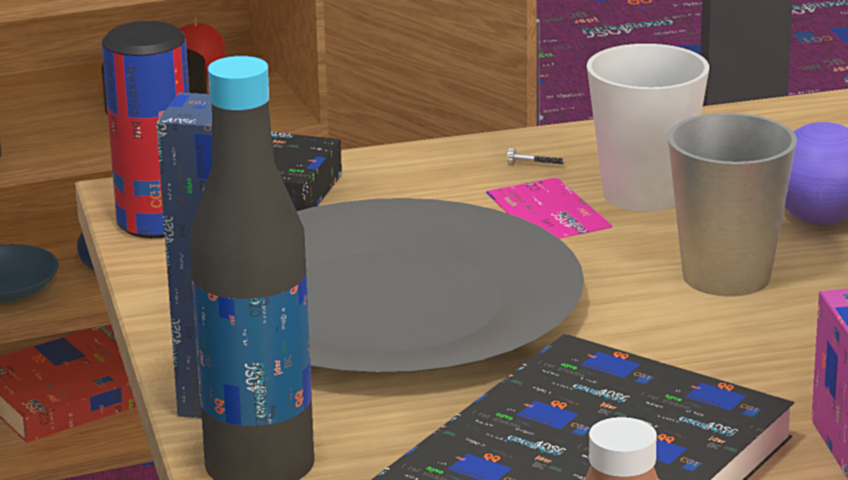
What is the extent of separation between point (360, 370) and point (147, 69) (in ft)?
0.885

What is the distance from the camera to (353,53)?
247.8 cm

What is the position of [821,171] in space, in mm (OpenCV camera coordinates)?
(252, -43, 1542)

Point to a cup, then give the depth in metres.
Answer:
(642,118), 1.567 metres

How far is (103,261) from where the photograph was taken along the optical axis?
1.554 meters

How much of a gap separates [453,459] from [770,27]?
6.374 ft

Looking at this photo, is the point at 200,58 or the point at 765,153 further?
the point at 200,58

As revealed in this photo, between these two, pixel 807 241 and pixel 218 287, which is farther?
pixel 807 241

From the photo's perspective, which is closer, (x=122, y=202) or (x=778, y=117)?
(x=122, y=202)

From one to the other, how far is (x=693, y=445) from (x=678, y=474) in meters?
0.031

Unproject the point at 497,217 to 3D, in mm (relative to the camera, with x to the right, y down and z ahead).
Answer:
(47, -14, 1563)

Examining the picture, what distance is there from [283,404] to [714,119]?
14.85 inches

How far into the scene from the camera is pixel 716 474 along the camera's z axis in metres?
1.265

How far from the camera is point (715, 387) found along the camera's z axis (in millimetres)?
1346

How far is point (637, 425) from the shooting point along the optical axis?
3.612 feet

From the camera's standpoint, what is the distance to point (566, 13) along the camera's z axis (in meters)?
3.857

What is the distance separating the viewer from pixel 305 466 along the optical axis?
1.311m

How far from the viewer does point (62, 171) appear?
8.087ft

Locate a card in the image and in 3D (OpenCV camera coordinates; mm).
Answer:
[550,207], at (84, -22, 1612)
